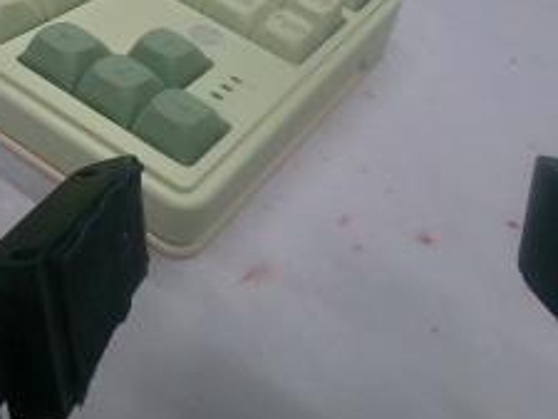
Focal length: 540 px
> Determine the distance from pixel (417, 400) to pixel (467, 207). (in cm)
7.8 centimeters
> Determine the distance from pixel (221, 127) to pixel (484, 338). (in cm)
9.5 centimeters
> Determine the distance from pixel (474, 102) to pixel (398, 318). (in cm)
12.9 centimeters
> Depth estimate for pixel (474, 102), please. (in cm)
23.7 centimeters
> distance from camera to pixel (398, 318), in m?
0.150 meters
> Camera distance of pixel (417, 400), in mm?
136 millimeters
